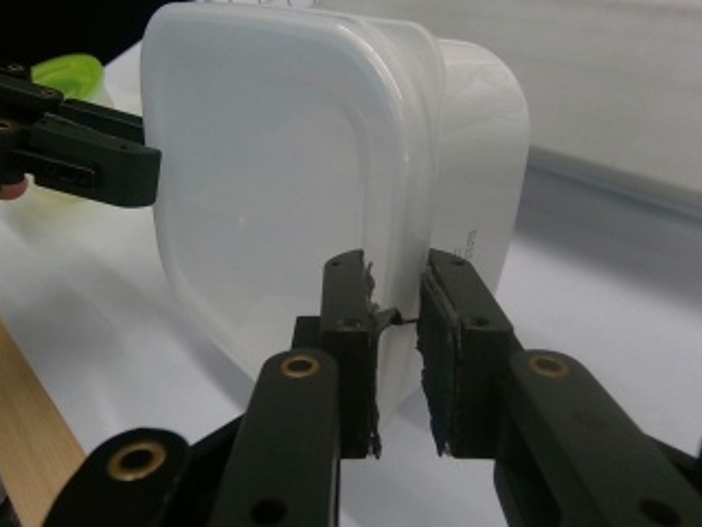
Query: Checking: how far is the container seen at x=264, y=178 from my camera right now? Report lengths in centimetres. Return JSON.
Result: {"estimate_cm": 14.8}
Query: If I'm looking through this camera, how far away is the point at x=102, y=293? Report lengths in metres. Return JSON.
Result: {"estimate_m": 0.277}
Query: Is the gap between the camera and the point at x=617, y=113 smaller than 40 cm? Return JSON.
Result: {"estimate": true}
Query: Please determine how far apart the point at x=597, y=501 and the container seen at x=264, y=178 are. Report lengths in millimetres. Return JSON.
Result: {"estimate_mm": 125}
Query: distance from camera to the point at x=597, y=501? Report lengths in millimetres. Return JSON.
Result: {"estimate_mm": 45}
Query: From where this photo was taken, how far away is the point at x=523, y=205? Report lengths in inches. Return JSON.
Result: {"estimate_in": 9.2}
